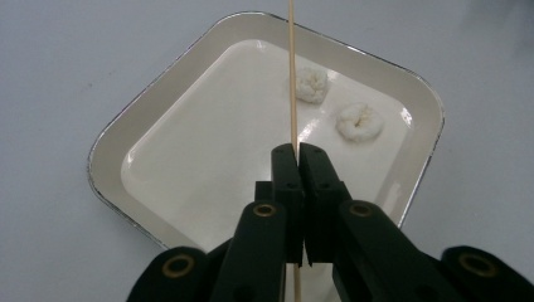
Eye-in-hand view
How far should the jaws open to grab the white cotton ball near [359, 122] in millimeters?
22 millimetres
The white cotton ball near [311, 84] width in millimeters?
18 millimetres
